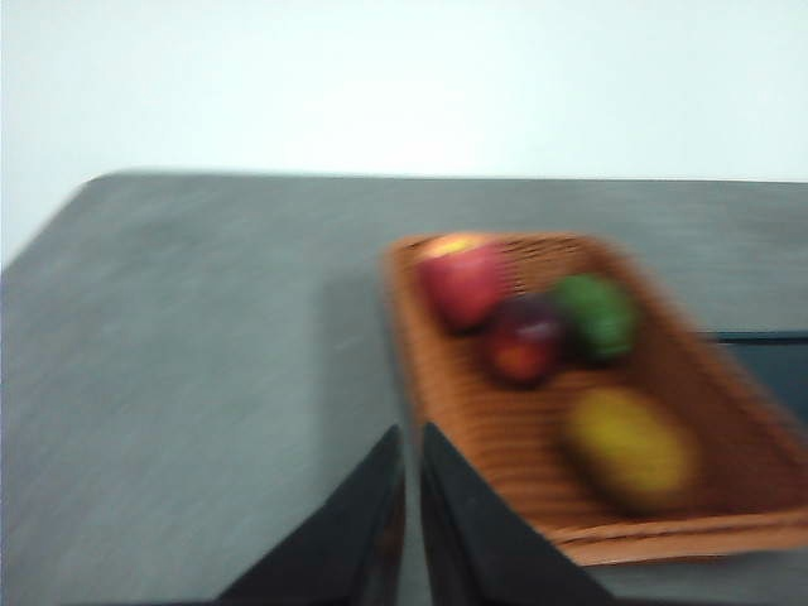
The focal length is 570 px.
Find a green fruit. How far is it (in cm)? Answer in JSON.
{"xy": [599, 309], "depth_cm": 39.6}
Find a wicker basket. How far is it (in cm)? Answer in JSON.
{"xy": [750, 501], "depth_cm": 30.3}
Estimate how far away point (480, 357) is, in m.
0.42
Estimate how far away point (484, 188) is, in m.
0.73
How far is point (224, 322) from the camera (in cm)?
45.5
